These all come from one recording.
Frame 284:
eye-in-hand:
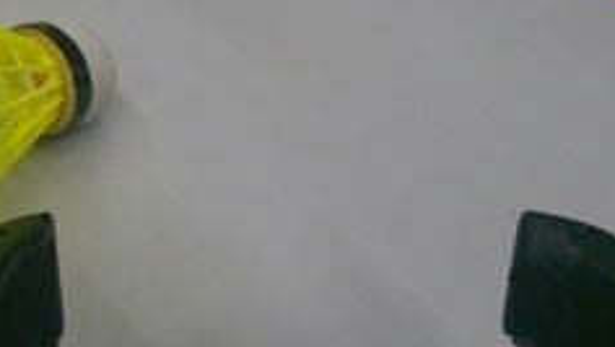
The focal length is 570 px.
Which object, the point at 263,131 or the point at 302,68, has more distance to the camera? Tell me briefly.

I'd go with the point at 302,68.

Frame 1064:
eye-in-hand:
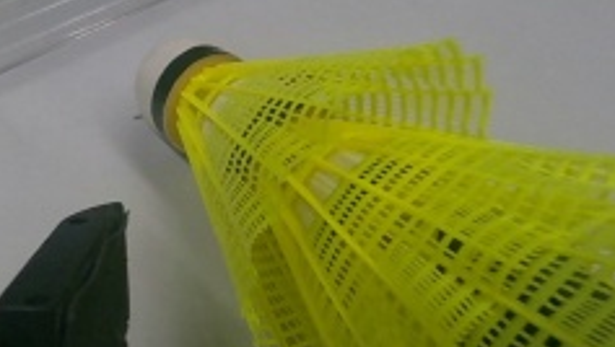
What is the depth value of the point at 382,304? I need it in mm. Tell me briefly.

I'd estimate 74 mm.

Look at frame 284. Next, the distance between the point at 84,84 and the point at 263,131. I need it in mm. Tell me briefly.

I get 61 mm.

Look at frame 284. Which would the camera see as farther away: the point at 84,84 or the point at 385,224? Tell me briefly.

The point at 385,224, it's more distant.

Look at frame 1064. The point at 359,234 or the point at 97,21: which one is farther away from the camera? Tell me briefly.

The more distant is the point at 97,21.

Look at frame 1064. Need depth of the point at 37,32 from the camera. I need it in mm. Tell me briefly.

The depth is 170 mm.

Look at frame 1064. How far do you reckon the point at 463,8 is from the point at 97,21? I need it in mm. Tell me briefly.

Close to 125 mm.

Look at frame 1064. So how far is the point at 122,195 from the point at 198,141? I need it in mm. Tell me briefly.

My estimate is 45 mm.

